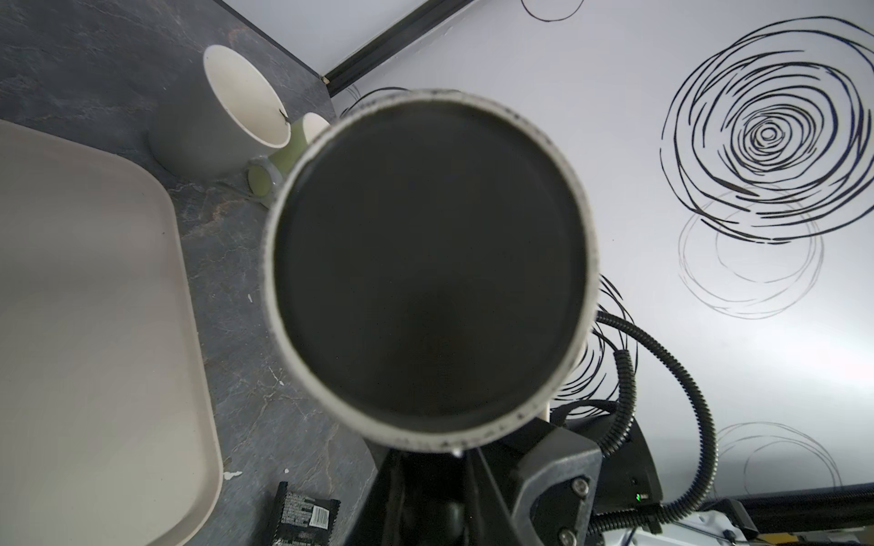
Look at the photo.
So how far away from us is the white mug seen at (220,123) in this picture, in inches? The depth is 9.5 inches.
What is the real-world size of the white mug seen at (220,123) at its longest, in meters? I make the white mug seen at (220,123) about 0.117 meters.
